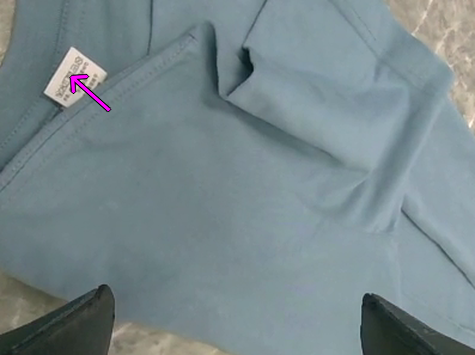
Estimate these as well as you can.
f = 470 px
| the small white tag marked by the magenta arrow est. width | 1.6 cm |
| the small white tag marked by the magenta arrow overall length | 2.6 cm |
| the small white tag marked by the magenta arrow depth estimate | 21.5 cm |
